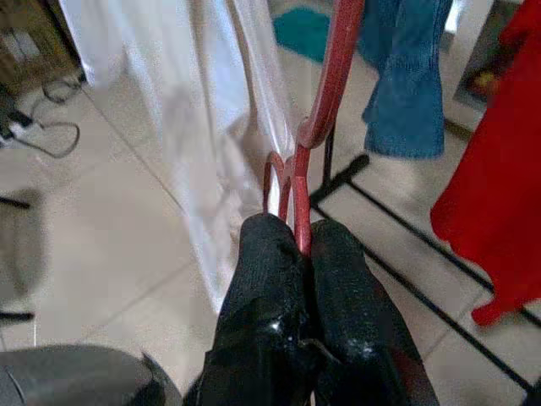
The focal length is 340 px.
I'd like to know which is nearer the camera: the spot at pixel 418,283 or the spot at pixel 277,258.
The spot at pixel 277,258.
I'd like to know which is nearer the camera: the spot at pixel 54,288 or the spot at pixel 327,294.
The spot at pixel 327,294.
I'd like to know which is nearer the camera: the spot at pixel 193,346 or the spot at pixel 341,334.
The spot at pixel 341,334.
Based on this photo, what's the distance between the spot at pixel 327,294 and the spot at pixel 172,326? Measure in inches.
32.6 inches.
distance from camera to the spot at pixel 172,326? Measure in inches.
31.6 inches.
